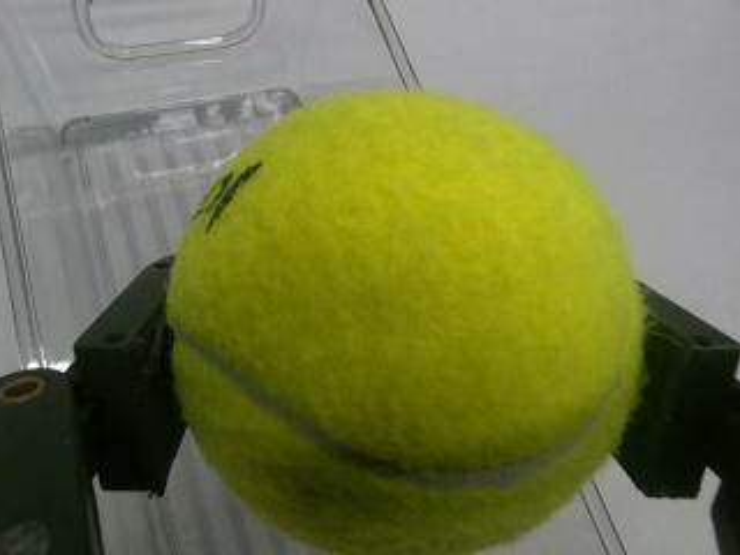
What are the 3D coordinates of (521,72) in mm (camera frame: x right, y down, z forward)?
(73, -100, 251)

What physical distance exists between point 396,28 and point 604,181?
4.78 inches

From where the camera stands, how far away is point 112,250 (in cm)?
17.4

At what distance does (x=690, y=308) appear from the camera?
231 millimetres

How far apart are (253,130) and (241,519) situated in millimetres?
147

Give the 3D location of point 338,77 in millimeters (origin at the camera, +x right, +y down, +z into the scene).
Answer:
(-14, -89, 223)

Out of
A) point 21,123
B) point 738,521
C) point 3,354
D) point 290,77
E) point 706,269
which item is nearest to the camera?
point 738,521

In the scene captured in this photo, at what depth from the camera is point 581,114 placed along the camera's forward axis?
25.3 centimetres

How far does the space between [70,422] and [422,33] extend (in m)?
0.237

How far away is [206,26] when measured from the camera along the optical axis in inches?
8.39

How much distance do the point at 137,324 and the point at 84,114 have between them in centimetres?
15.7

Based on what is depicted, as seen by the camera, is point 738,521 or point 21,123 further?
point 21,123

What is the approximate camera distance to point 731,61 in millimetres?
295

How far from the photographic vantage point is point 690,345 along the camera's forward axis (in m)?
0.075

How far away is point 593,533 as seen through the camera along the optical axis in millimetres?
186

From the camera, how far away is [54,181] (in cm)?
17.7

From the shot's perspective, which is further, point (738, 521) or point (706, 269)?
point (706, 269)

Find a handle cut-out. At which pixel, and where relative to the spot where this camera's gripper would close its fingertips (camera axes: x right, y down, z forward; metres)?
[167,28], offset (-0.086, -0.115, 0.094)
